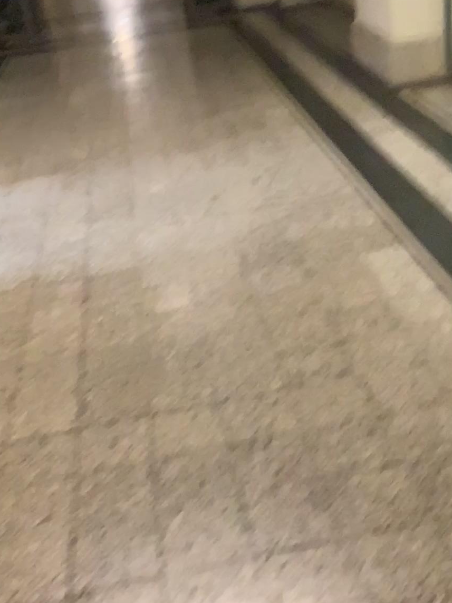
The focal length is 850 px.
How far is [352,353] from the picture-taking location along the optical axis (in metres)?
2.56

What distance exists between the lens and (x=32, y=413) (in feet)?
8.20

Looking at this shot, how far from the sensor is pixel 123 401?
250cm

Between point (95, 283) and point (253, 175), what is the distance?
1169 mm

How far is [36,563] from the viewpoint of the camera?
6.38 ft

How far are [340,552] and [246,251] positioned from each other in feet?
5.38

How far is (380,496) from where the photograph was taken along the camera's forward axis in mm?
1995

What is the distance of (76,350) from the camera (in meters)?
2.80

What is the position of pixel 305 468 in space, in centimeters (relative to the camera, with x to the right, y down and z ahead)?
(20, 41, 212)

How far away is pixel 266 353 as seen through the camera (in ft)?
8.61

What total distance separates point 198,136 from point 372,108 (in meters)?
1.03

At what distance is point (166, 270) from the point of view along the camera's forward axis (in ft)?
10.6

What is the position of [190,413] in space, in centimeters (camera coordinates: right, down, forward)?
(-10, 31, 240)

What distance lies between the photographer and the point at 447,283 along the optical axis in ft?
9.42

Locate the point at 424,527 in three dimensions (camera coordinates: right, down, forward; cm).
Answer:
(44, 50, 189)
